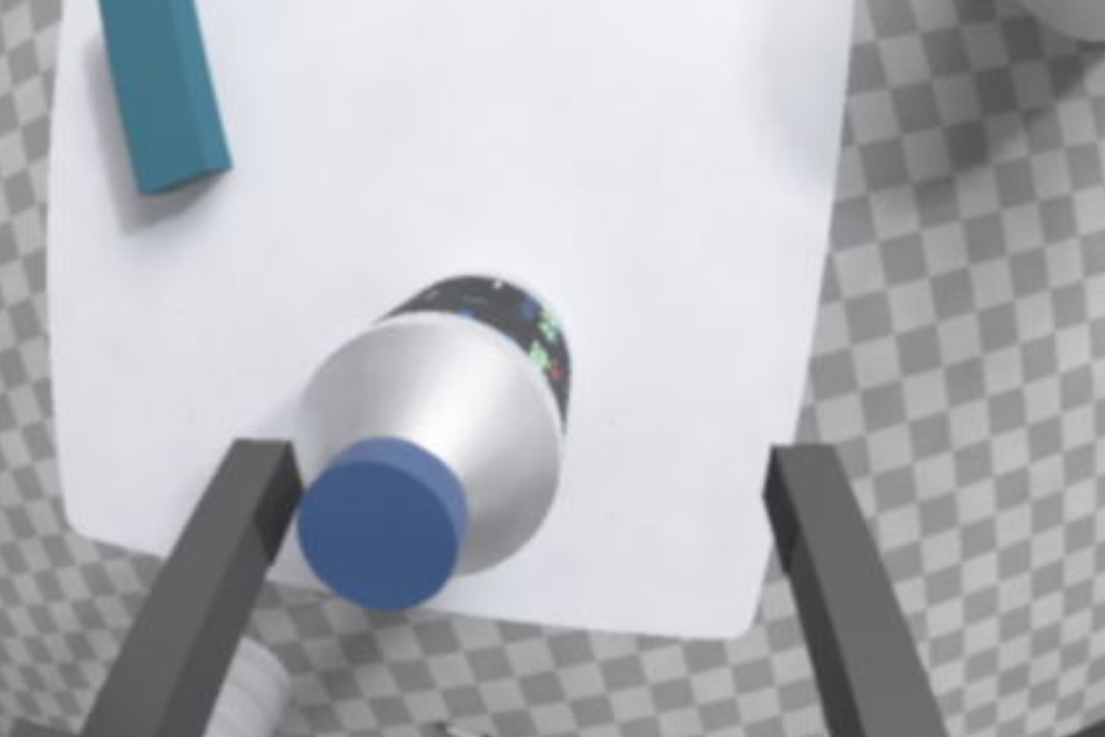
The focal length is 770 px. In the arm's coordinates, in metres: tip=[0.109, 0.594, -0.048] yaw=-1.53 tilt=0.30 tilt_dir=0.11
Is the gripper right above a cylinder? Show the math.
Cylinder: at (237, 733)
Spot straight below the gripper: (529, 463)
Error right in the image ≈ -0.117 m
Error up in the image ≈ -0.136 m
Image right, in the arm's axes = (cos(yaw), sin(yaw)) = (cos(-1.53), sin(-1.53)) = (0.041, -0.999)
Image up, in the arm's axes = (-sin(yaw), cos(yaw)) = (0.999, 0.041)
Move = error right × image right + error up × image up = -0.117 × (0.041, -0.999) + (-0.136) × (0.999, 0.041) = (-0.141, 0.111) m
Goal = tip + move = (0.109, 0.594) + (-0.141, 0.111) = (-0.032, 0.705) m
Distance to move = √((-0.141)² + 0.111²) = 0.179 m
Lined up (within 0.02 m)? 0.179 ≥ 0.02, so no
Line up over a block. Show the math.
Block: at (164, 82)
Spot straight below the gripper: (529, 463)
Error right in the image ≈ -0.129 m
Error up in the image ≈ 0.095 m
Image right, in the arm's axes = (cos(yaw), sin(yaw)) = (cos(-1.53), sin(-1.53)) = (0.041, -0.999)
Image up, in the arm's axes = (-sin(yaw), cos(yaw)) = (0.999, 0.041)
Move = error right × image right + error up × image up = -0.129 × (0.041, -0.999) + 0.095 × (0.999, 0.041) = (0.090, 0.133) m
Goal = tip + move = (0.109, 0.594) + (0.090, 0.133) = (0.199, 0.727) m
Distance to move = √(0.090² + 0.133²) = 0.161 m
Lined up already (within 0.02 m)? 0.161 ≥ 0.02, so no
